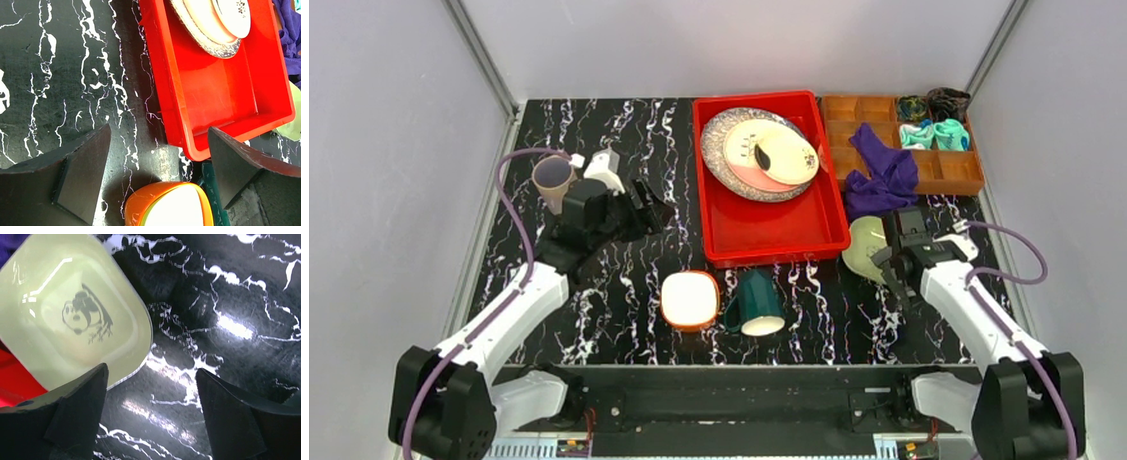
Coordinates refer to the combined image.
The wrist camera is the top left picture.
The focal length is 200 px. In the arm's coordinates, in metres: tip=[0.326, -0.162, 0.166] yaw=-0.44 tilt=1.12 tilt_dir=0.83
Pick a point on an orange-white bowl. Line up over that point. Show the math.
Orange-white bowl: pixel (172, 205)
Where the gripper would land: (103, 134)
Offset right in the picture ≈ 0.069 m
Offset up in the picture ≈ -0.085 m
Picture right, in the arm's axes = (cos(yaw), sin(yaw)) = (cos(-0.44), sin(-0.44)) = (0.905, -0.426)
Picture up, in the arm's axes = (-sin(yaw), cos(yaw)) = (0.426, 0.905)
Move = offset right * picture right + offset up * picture up = 0.069 * (0.905, -0.426) + (-0.085) * (0.426, 0.905) = (0.026, -0.106) m
Target = tip + move = (0.326, -0.162) + (0.026, -0.106) = (0.352, -0.268) m
Length of the move = sqrt(0.026^2 + (-0.106)^2) = 0.109 m
Lined up before moving (within 0.02 m)? 0.109 >= 0.02, so no
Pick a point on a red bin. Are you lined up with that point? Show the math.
Red bin: pixel (217, 108)
Where the gripper would land: (103, 134)
Offset right in the picture ≈ 0.223 m
Offset up in the picture ≈ 0.056 m
Picture right, in the arm's axes = (cos(yaw), sin(yaw)) = (cos(-0.44), sin(-0.44)) = (0.905, -0.426)
Picture up, in the arm's axes = (-sin(yaw), cos(yaw)) = (0.426, 0.905)
Move = offset right * picture right + offset up * picture up = 0.223 * (0.905, -0.426) + 0.056 * (0.426, 0.905) = (0.226, -0.044) m
Target = tip + move = (0.326, -0.162) + (0.226, -0.044) = (0.552, -0.206) m
Length of the move = sqrt(0.226^2 + (-0.044)^2) = 0.230 m
Lined up (within 0.02 m)? 0.230 >= 0.02, so no
